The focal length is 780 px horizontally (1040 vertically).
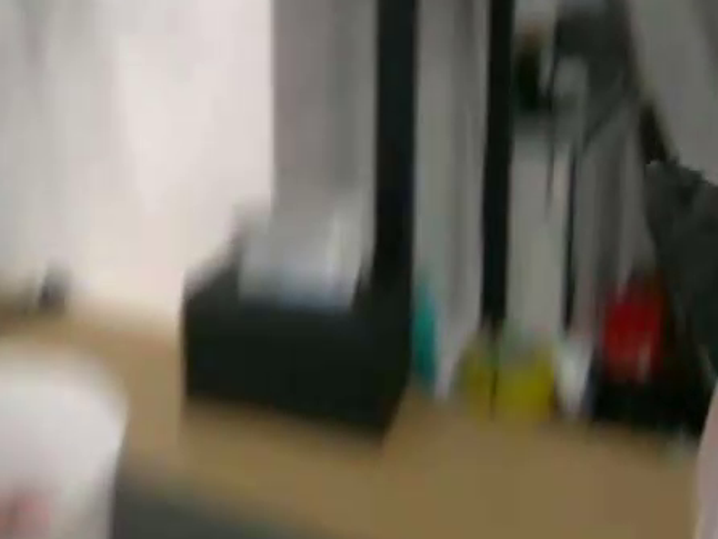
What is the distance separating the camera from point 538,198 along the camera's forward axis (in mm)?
1941

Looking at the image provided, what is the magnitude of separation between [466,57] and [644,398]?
1.26 m

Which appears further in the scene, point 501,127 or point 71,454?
point 501,127

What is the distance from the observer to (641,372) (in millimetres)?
2626

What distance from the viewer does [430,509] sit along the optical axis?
0.66 meters

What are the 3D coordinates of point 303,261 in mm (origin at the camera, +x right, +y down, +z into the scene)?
(-55, -6, 767)

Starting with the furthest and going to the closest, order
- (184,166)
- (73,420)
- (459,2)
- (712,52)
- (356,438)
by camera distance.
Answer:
(712,52) > (459,2) > (184,166) > (356,438) > (73,420)

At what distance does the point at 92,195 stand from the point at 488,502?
58.4 cm

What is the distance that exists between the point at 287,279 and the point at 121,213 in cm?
31.1

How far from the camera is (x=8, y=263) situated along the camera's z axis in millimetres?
1068

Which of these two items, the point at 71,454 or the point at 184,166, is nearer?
the point at 71,454

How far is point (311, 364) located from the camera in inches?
28.95

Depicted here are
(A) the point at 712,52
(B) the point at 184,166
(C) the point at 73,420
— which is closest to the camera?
(C) the point at 73,420

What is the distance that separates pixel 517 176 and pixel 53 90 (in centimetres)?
122.3

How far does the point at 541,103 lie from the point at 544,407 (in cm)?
120.8

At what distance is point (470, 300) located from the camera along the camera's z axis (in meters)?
1.62

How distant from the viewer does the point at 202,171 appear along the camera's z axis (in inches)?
36.12

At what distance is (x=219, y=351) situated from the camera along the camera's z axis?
0.76 m

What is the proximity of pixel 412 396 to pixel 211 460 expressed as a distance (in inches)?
8.86

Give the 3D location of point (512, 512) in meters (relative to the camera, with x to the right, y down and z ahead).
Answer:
(0.119, 0.144, 0.668)

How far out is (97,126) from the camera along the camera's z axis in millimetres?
966

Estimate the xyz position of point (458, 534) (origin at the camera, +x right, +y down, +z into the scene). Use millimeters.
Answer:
(73, 152, 637)

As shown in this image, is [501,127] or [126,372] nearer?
[126,372]
